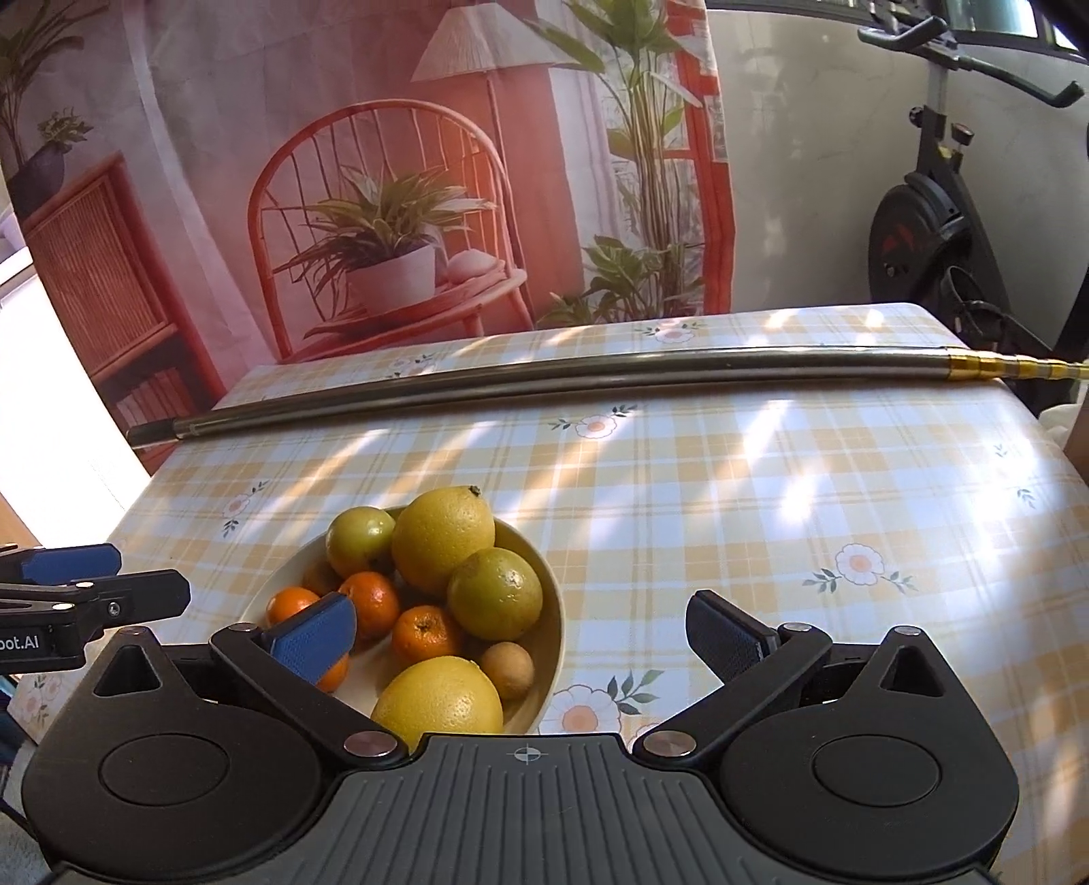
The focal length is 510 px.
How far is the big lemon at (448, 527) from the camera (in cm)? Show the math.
Actual size ≈ 6.1 cm
Endpoints: (401, 575), (480, 496)
Size in pixels = √((480 - 401)² + (575 - 496)²) = 112 px
Depth = focal length × actual size / size in pixels = 510 × 6.1 / 112 = 27.8 cm
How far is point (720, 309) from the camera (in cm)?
103.8
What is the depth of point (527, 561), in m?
0.270
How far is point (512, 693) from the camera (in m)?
0.217
